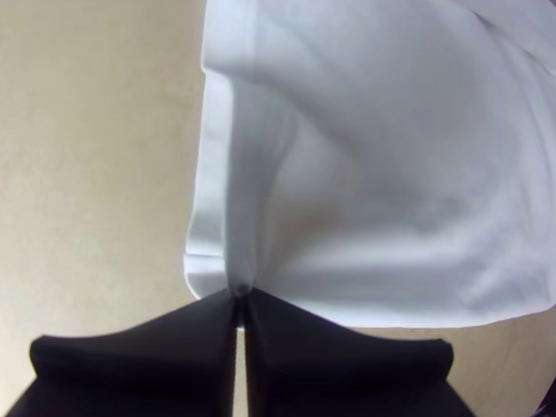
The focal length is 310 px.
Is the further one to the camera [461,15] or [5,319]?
[461,15]

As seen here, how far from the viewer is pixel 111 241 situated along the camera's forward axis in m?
0.12

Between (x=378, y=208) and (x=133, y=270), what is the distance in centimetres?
12.1

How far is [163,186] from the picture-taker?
12.7cm

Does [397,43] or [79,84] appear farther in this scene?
[397,43]

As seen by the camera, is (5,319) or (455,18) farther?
(455,18)

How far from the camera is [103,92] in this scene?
121mm

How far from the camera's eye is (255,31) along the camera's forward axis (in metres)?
0.14

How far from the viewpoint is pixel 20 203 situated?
11.2 cm

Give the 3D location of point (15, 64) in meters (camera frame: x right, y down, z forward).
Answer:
(-0.143, -0.084, 0.108)

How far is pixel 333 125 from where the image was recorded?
0.14 m

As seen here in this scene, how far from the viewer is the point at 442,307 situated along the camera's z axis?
15.9 centimetres

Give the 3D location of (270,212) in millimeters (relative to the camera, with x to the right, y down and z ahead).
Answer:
(-4, 2, 137)

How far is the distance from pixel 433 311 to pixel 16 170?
24.3 cm

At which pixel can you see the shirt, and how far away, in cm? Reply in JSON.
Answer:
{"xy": [403, 235], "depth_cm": 14.9}

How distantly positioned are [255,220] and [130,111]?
7.7 centimetres

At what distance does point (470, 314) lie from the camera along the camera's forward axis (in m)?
0.16

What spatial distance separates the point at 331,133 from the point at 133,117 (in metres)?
0.09
